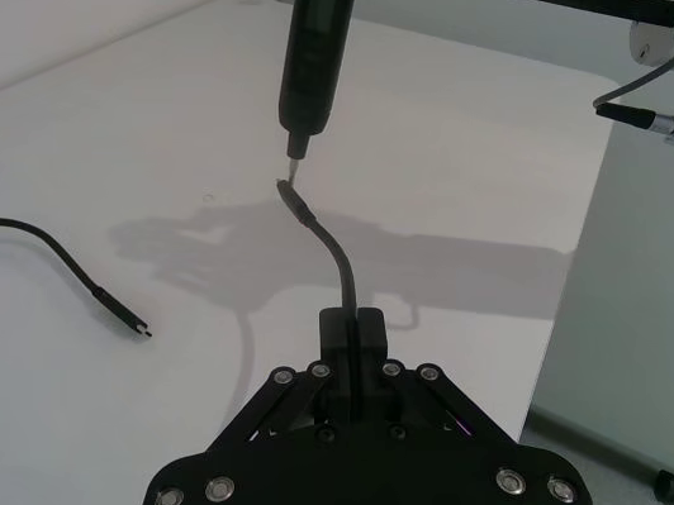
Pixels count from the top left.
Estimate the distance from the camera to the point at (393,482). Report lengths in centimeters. Around 9.9cm.
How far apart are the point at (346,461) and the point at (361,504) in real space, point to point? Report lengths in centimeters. Around 1.1cm.
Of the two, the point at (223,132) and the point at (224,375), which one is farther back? The point at (223,132).
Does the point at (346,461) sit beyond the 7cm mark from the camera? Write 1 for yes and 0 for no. 1
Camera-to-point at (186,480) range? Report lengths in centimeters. Around 10.0cm.
